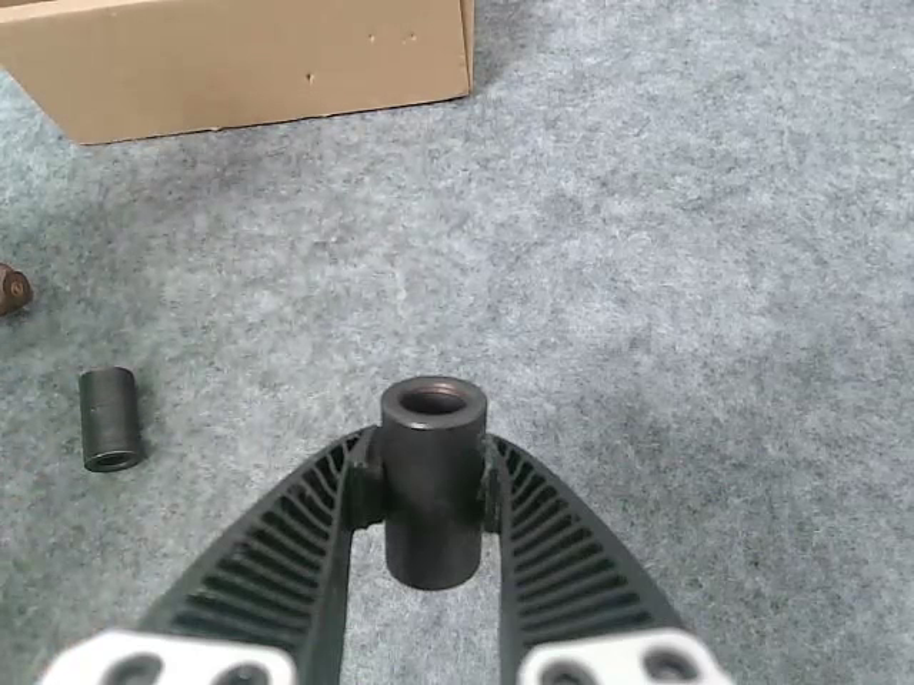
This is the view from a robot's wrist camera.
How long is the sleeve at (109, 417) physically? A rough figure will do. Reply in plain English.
close to 4 cm
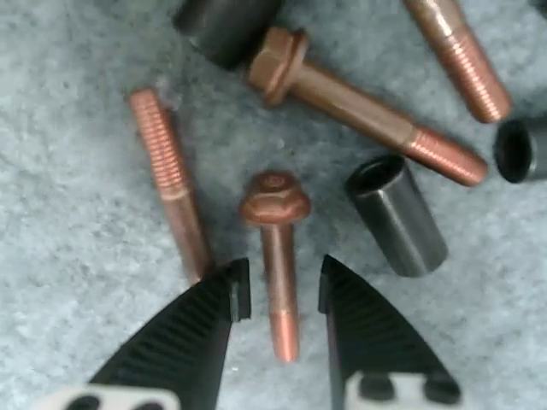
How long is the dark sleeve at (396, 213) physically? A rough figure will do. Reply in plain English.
close to 4 cm
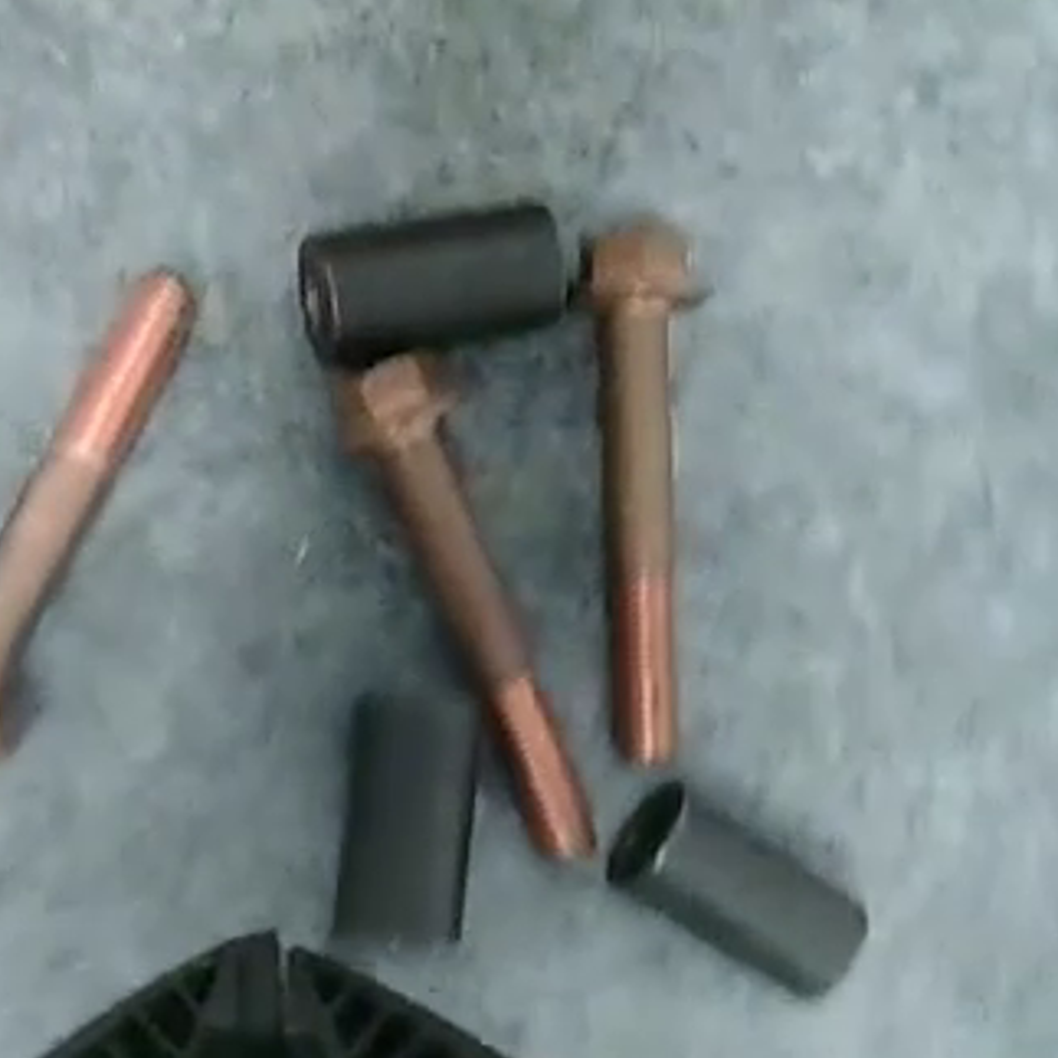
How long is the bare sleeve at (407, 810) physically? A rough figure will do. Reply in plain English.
close to 3 cm
